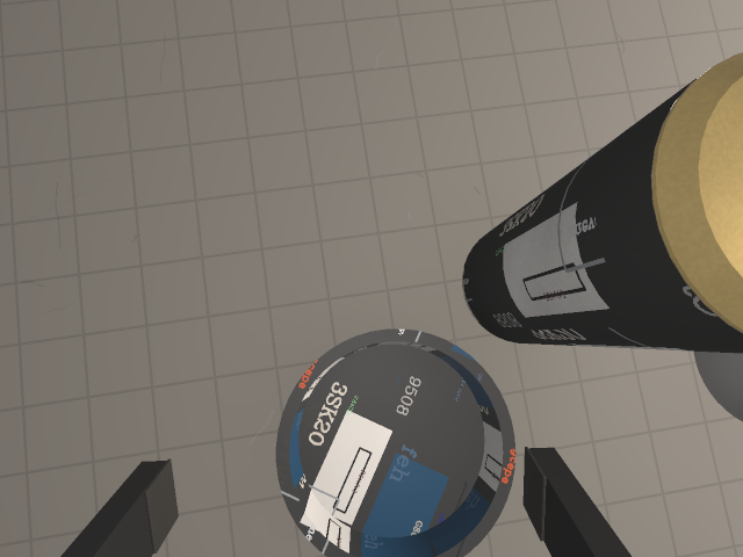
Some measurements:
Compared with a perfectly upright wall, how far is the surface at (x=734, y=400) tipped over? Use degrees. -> about 2°
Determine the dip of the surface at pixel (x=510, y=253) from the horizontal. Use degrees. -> about 90°
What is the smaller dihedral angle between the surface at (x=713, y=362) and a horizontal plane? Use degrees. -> about 88°
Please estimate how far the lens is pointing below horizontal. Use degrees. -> about 82°
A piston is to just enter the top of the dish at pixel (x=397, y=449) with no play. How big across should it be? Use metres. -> about 0.080 metres
